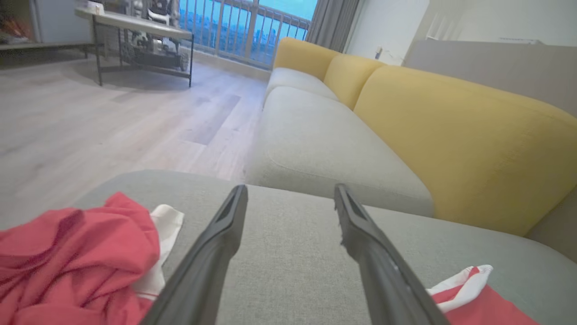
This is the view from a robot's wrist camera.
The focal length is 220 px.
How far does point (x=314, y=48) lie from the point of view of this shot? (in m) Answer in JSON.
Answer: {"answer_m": 2.526}
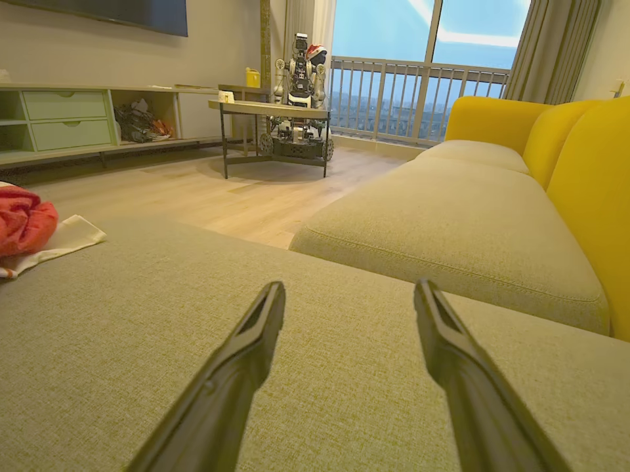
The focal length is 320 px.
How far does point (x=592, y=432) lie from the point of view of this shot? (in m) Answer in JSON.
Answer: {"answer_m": 0.179}
